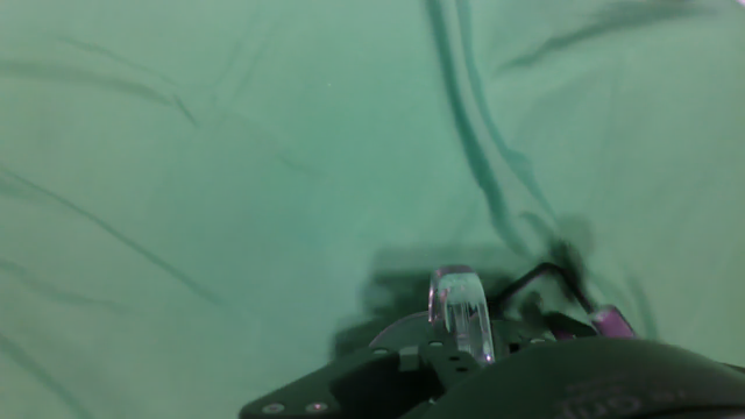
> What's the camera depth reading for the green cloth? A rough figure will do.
About 340 millimeters from the camera.
